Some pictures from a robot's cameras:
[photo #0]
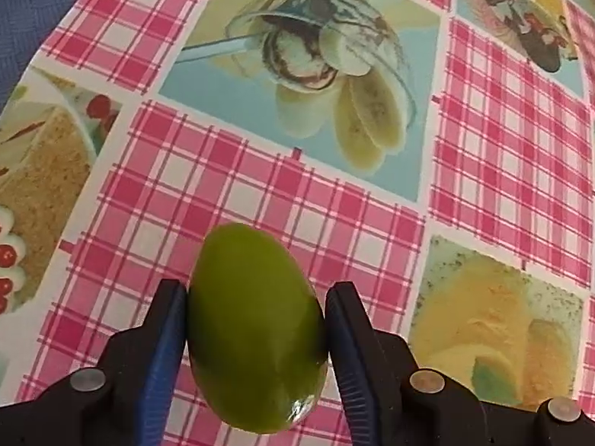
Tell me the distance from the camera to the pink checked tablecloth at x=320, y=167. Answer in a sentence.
The depth is 18.6cm.
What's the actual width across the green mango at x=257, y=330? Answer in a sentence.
I'd estimate 3.5cm.
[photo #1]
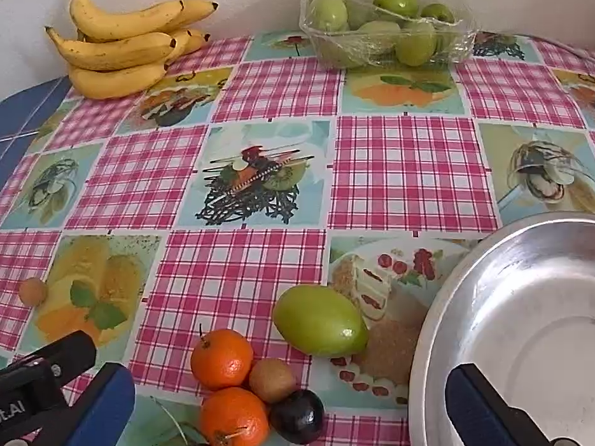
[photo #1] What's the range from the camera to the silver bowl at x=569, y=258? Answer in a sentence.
The camera is 21.6cm from the silver bowl at x=569, y=258.
